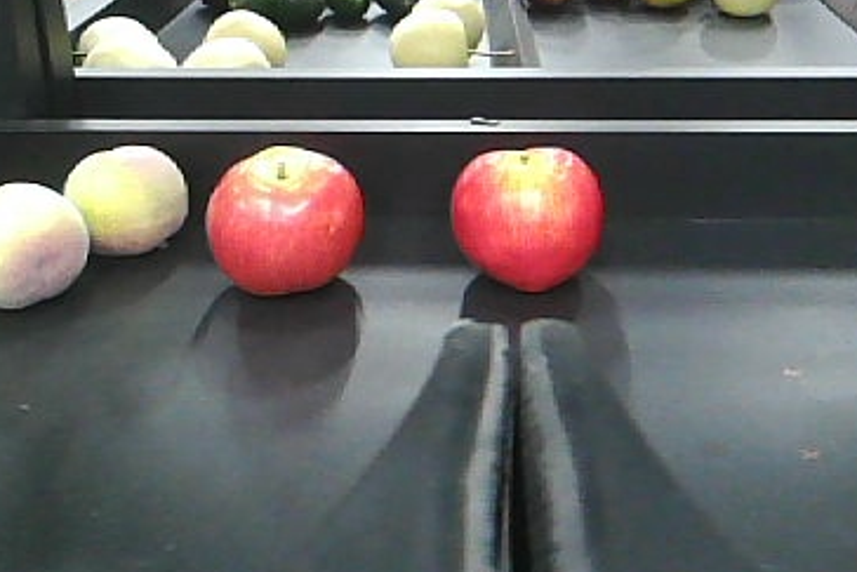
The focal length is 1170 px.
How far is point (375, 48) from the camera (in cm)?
125.4
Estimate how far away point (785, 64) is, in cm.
120.1
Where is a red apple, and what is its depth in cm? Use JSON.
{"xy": [288, 203], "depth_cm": 71.4}
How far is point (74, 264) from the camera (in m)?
0.736
